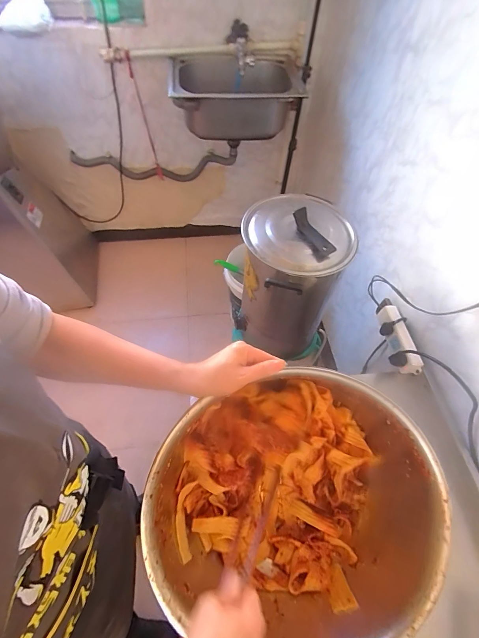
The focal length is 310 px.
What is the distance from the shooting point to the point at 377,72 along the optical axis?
2.705ft

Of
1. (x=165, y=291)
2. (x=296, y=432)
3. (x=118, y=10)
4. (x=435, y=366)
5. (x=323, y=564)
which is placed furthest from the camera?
(x=165, y=291)

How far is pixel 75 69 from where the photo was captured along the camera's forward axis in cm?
115.6

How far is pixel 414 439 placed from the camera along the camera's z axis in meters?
0.403

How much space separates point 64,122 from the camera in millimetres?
1289

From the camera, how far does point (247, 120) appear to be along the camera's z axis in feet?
3.517

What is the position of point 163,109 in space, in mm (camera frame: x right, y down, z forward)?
(-310, -856, 1280)

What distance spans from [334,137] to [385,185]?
39.5 cm

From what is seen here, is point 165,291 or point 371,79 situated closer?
point 371,79

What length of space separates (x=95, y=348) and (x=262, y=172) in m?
1.470

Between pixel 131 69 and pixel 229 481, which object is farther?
pixel 131 69

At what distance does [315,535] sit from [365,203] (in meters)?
0.882

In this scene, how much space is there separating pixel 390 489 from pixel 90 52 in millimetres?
1573

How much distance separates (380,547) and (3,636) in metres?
0.483

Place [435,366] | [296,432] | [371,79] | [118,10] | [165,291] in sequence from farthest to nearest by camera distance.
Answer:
1. [165,291]
2. [118,10]
3. [371,79]
4. [435,366]
5. [296,432]

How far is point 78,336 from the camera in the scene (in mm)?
375

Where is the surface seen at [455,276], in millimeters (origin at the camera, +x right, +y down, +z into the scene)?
(457, -90, 664)

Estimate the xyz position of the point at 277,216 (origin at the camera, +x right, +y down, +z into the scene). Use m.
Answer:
(0.084, -0.225, 0.688)

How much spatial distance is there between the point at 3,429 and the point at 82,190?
1646mm

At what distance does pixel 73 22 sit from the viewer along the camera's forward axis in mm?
1071

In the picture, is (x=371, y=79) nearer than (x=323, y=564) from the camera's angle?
No

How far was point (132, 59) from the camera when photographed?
3.593ft

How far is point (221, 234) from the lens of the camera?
1.850 m
